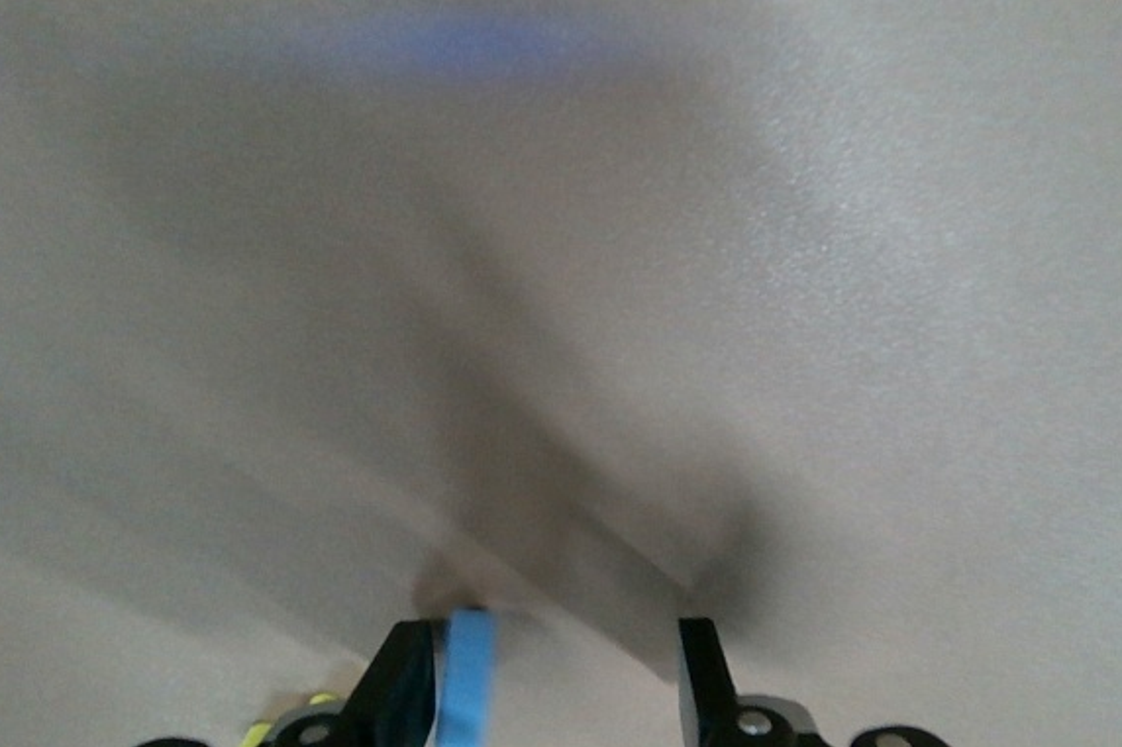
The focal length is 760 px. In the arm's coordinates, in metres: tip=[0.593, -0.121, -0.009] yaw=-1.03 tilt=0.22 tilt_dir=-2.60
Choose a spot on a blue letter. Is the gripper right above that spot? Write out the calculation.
Blue letter: at (463, 698)
Where the gripper would land: (555, 653)
Gap right in the image ≈ -0.017 m
Gap up in the image ≈ 0.005 m, after correcting for the viewing angle (in raw pixels, the point is below the landing spot)
Image right, in the arm's axes = (cos(yaw), sin(yaw)) = (cos(-1.03), sin(-1.03)) = (0.515, -0.857)
Image up, in the arm's axes = (-sin(yaw), cos(yaw)) = (0.857, 0.515)
Move = gap right * image right + gap up * image up = -0.017 * (0.515, -0.857) + 0.005 * (0.857, 0.515) = (-0.004, 0.017) m
Target = tip + move = (0.593, -0.121) + (-0.004, 0.017) = (0.589, -0.104) m
Length of the move = sqrt((-0.004)^2 + 0.017^2) = 0.017 m
Lined up (within 0.02 m)? 0.017 < 0.02, so yes
